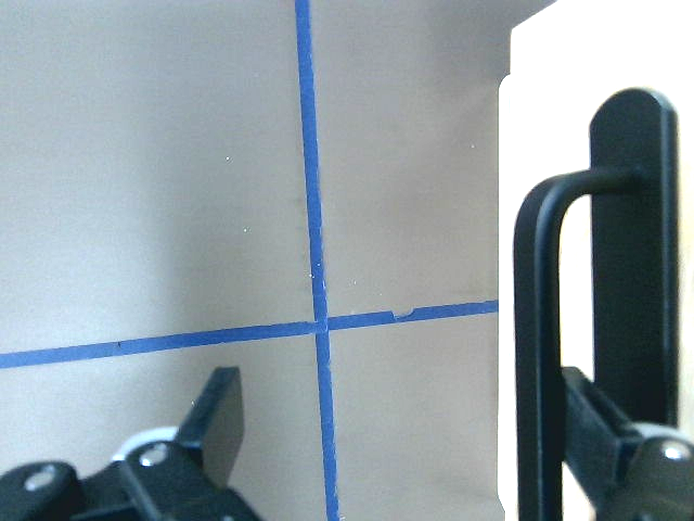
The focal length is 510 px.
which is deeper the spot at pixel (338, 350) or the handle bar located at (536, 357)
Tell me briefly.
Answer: It would be the spot at pixel (338, 350).
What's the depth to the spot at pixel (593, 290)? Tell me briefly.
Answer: The depth is 18.2 centimeters.
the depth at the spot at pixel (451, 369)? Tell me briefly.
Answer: Depth: 39.4 centimeters.
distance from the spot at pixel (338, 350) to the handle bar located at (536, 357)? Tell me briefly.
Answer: Estimated: 24.9 centimeters.
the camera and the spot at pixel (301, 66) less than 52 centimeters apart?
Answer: yep
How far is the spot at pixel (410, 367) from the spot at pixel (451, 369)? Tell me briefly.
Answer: They're about 3.4 centimeters apart.
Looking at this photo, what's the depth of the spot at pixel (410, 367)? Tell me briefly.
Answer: Somewhere near 38.7 centimeters.
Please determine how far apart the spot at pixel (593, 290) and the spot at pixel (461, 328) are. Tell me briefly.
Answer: Estimated: 21.2 centimeters.
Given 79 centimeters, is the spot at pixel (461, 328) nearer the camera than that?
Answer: yep
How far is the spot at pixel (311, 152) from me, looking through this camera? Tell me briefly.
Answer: 35.1 centimeters or so.
